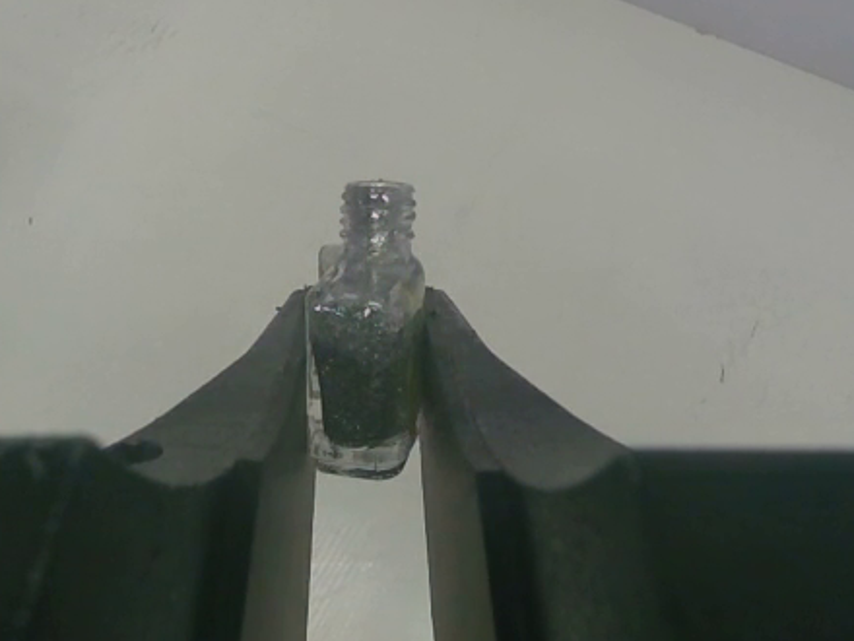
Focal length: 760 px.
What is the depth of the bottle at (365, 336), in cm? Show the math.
Actual span ~ 4.7 cm
Edges: (365, 181), (365, 476)
Span in the image = 476 - 181 = 295 px
Distance = focal length * actual span / span in the image = 760 * 4.7 / 295 = 12.1 cm
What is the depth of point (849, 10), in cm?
58.3
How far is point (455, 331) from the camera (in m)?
0.117
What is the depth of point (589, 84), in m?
0.644
